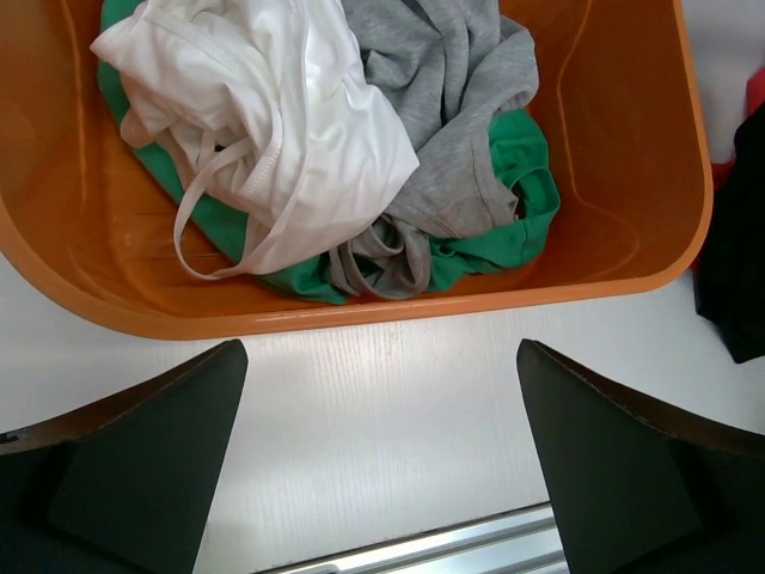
Input: From the tips of the fingers, how far is it to the orange basket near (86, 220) (cm)? Tell me briefly.
Output: About 22 centimetres from the orange basket.
Input: Fingertips: closer than 51 centimetres to the green cloth near (516, 140)?
Output: Yes.
Input: How much left-right adjustment before the fingers are lined up with the grey cloth near (450, 62) (cm)? Tell me briefly.
Output: Something like 4 centimetres to the right.
Input: How far must the jaws travel forward to reach the level of the grey cloth near (450, 62) (cm)? Tell me briefly.
Output: About 19 centimetres along the axis.
